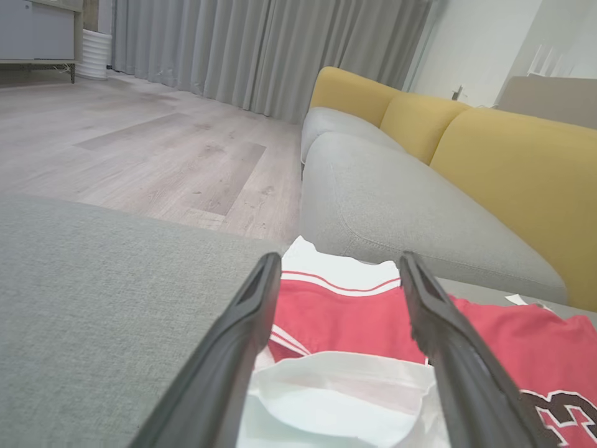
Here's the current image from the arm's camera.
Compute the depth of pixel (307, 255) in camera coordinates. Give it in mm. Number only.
335
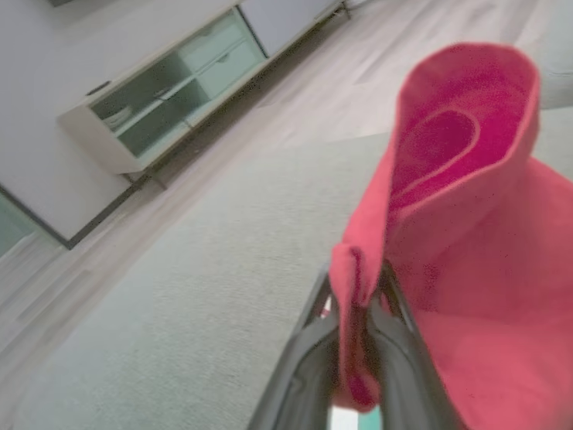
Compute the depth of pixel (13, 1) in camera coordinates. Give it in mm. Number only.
1895
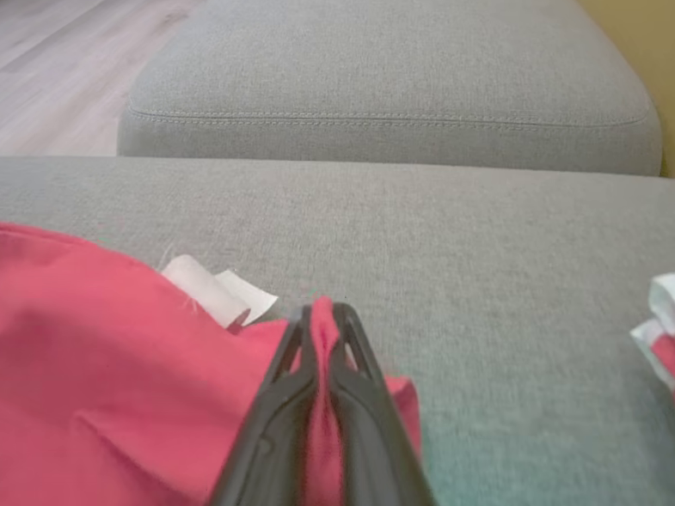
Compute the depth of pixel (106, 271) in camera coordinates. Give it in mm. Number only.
118
